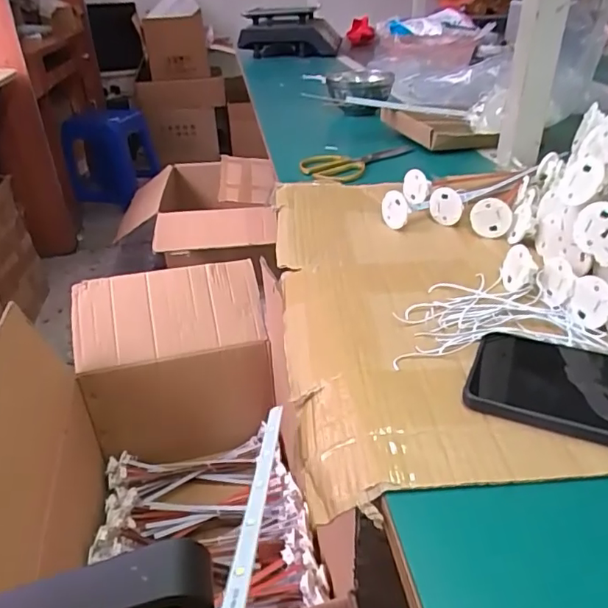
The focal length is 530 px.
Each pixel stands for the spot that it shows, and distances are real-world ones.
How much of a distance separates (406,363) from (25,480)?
32.94 inches

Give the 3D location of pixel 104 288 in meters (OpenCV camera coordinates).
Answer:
(-0.440, -0.033, 1.157)

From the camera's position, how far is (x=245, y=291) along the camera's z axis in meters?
1.205

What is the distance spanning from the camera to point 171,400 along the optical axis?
116.9 centimetres

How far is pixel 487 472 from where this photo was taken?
0.288 meters

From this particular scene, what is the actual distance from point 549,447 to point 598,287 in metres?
0.149

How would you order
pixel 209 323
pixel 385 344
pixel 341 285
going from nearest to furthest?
pixel 385 344
pixel 341 285
pixel 209 323

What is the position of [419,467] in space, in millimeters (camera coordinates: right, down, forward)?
(65, 92, 296)

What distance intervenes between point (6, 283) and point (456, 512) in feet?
6.026

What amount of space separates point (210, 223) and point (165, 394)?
0.862 metres

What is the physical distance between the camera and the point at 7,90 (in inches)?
76.08

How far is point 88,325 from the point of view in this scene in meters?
1.124

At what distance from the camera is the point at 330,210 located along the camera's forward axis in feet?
1.928

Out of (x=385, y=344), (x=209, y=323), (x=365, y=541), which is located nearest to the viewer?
(x=385, y=344)

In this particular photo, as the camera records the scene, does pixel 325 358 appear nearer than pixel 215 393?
Yes

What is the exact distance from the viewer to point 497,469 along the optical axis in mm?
290

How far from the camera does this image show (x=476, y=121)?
0.855m

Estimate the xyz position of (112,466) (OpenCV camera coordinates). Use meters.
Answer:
(-0.428, 0.363, 1.178)

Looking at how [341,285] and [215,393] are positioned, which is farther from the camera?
[215,393]

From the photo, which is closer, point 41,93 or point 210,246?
point 210,246

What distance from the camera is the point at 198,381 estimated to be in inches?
45.59

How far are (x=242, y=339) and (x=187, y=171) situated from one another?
1.524 meters

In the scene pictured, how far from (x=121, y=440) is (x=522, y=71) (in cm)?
104.3
